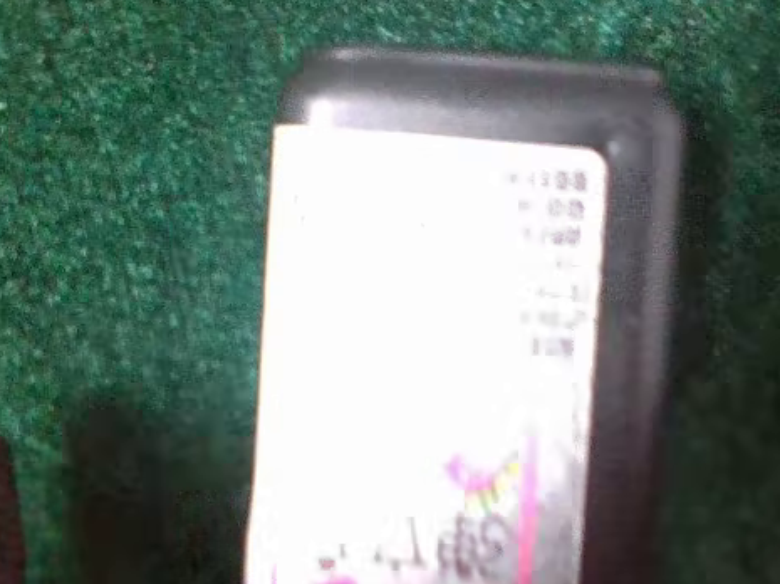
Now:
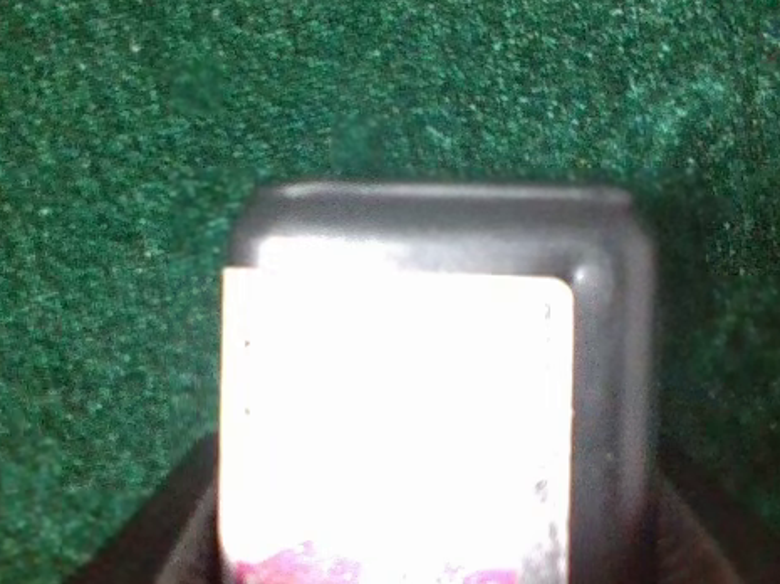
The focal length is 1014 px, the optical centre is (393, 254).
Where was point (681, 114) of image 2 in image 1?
[622, 15]
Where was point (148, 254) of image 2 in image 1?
[103, 149]
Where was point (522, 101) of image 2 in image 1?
[469, 0]
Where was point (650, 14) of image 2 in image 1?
out of view
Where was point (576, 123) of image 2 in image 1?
[521, 23]
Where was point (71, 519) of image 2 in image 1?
[31, 408]
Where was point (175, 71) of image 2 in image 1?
out of view
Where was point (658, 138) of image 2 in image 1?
[600, 38]
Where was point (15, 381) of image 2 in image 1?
out of view
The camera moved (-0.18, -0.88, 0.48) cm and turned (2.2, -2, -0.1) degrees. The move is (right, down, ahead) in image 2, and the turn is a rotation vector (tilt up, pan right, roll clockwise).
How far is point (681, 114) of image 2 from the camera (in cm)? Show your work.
Match in image 1: (622, 15)
Lens distortion: small
Corrected for the turn = (622, 15) rotated by (-2.2, 2, 0.1) degrees = (658, 54)
Disparity in y = 54 − 114 = -60 px
Pixels from centre = 54 − 254 = -200 px
Depth = (focal length × move down − pixels from centre × move ahead) ÷ disparity = (1014 × (-0.88) − (-200) × 0.48) ÷ (-60) = (-892.32 − (-96)) ÷ (-60) = -796.32 ÷ (-60) = 13.3 cm
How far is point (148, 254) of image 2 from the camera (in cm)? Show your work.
Match in image 1: (103, 149)
Lens distortion: small
Corrected for the turn = (103, 149) rotated by (-2.2, 2, 0.1) degrees = (142, 189)
Disparity in y = 189 − 254 = -65 px
Pixels from centre = 189 − 254 = -65 px
Depth = (focal length × move down − pixels from centre × move ahead) ÷ disparity = (1014 × (-0.88) − (-65) × 0.48) ÷ (-65) = (-892.32 − (-31.2)) ÷ (-65) = -861.12 ÷ (-65) = 13.2 cm
